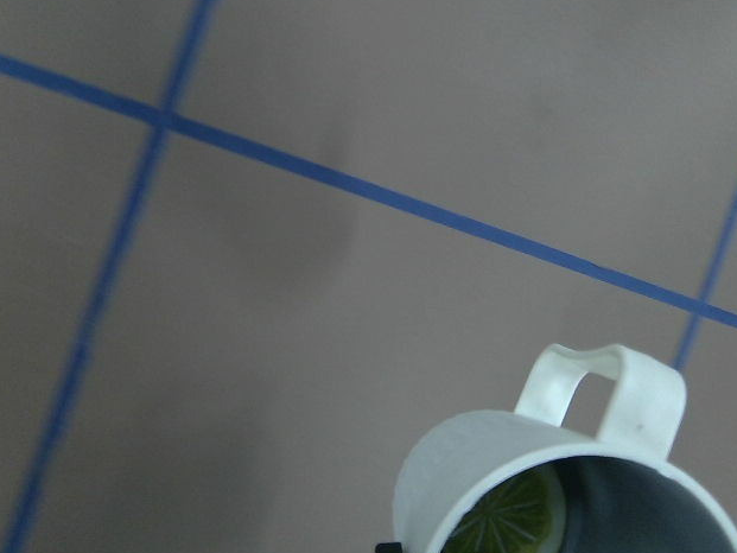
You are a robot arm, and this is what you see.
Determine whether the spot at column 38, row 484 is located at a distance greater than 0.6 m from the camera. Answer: No.
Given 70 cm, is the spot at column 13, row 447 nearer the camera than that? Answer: Yes.
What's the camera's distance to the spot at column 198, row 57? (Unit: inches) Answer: Roughly 12.3 in from the viewpoint.
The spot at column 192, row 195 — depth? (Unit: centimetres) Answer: Roughly 32.0 cm from the viewpoint.
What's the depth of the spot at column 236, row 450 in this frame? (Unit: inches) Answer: It's about 13.5 in away.
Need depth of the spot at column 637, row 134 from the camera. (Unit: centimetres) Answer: Its depth is about 38.4 cm.
